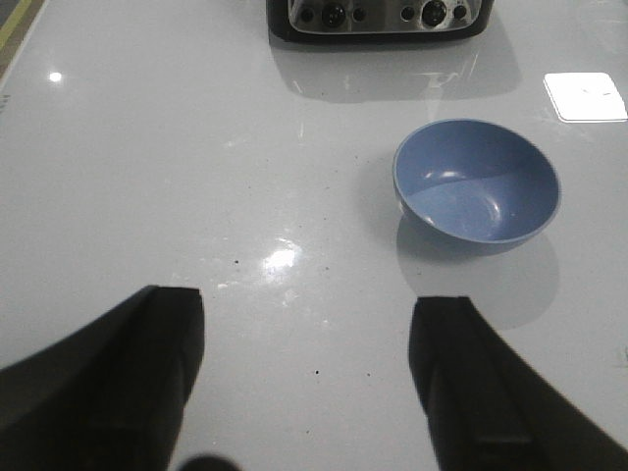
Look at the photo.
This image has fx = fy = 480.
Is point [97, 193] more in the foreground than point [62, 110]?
yes
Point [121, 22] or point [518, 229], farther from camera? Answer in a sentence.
Comparing point [518, 229] and point [121, 22], the more distant object is point [121, 22].
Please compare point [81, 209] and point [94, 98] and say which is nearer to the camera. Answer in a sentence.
Of point [81, 209] and point [94, 98], the one in front from the camera's view is point [81, 209].
